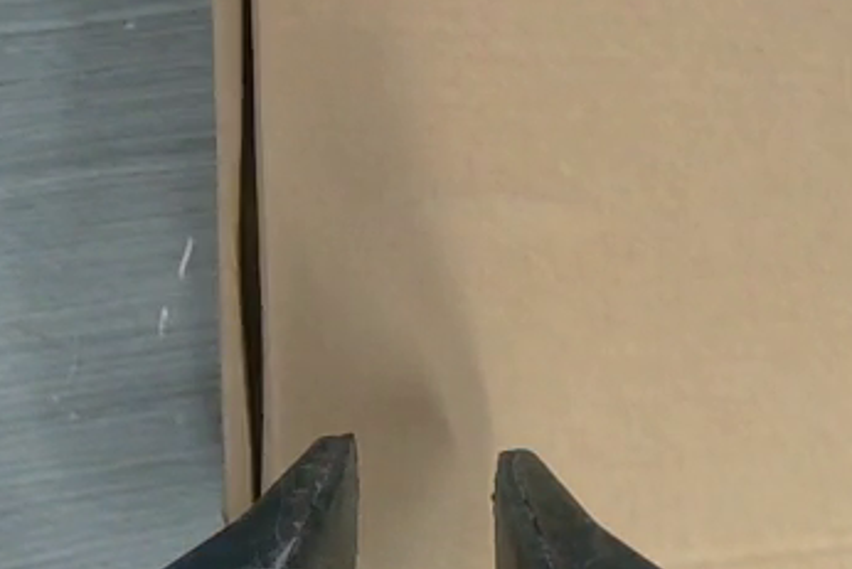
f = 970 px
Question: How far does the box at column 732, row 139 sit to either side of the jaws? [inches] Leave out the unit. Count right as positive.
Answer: +2.5

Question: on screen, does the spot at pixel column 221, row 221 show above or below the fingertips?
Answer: above

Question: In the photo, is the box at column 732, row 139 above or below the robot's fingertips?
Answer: above

